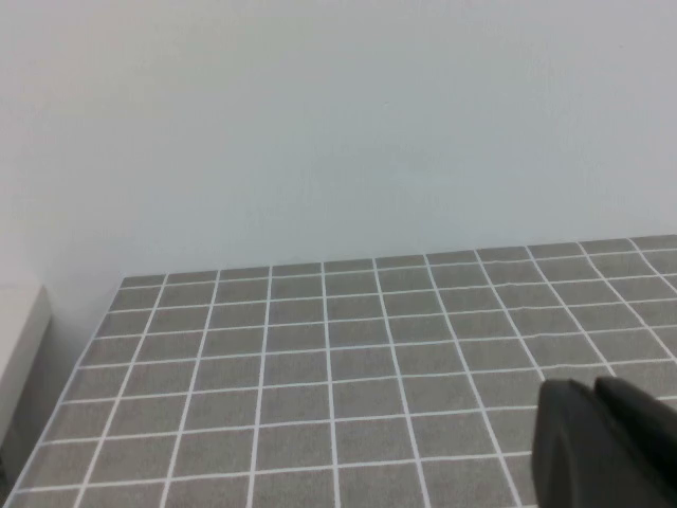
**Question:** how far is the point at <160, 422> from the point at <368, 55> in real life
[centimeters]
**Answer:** I'd say 27.0 cm.

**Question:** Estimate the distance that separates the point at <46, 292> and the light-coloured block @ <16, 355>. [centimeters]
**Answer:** Around 7.7 cm.

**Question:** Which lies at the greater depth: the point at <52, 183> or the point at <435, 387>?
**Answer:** The point at <52, 183>.

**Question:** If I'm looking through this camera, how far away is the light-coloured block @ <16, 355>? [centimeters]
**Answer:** 45.0 cm from the camera.

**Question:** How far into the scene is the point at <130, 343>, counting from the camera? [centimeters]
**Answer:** Its depth is about 43.1 cm.

